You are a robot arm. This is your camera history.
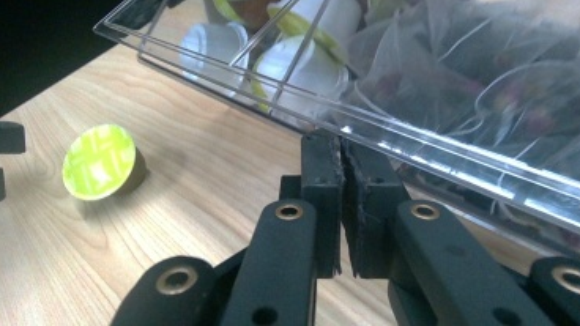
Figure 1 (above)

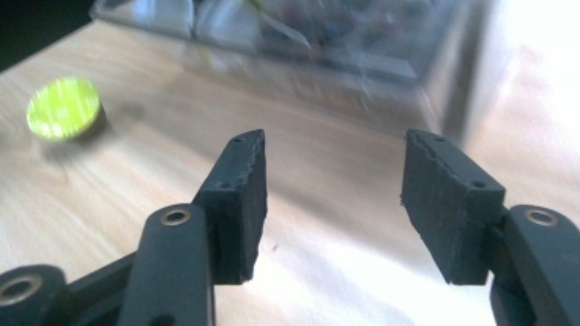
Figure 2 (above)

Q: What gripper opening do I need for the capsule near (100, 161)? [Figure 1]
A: approximately 2.1 inches
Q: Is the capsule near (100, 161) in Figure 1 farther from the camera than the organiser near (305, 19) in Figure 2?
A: yes
